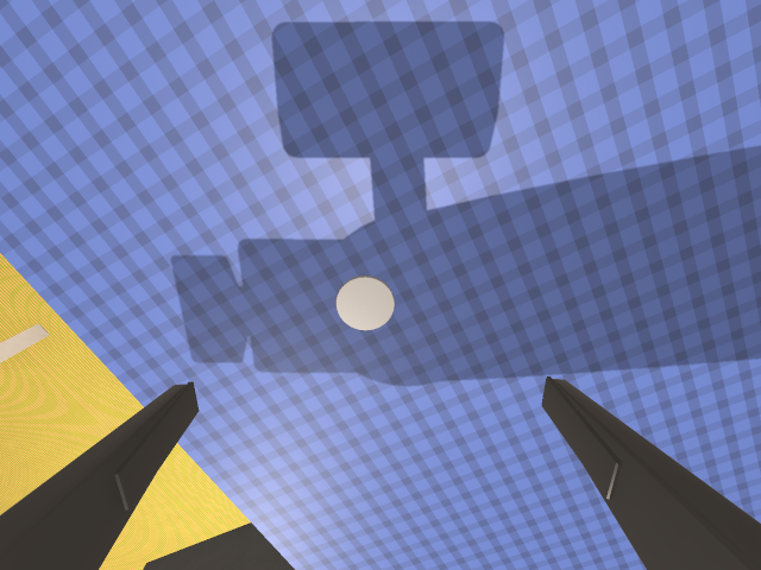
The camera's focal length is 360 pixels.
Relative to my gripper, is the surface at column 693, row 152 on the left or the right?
right

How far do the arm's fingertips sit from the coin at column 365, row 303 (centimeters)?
5.0

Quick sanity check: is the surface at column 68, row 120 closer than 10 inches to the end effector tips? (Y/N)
Y

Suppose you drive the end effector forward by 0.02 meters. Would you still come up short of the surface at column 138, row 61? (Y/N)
Y

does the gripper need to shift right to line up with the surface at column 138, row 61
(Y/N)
N

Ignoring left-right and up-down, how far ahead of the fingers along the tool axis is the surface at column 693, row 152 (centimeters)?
4.5

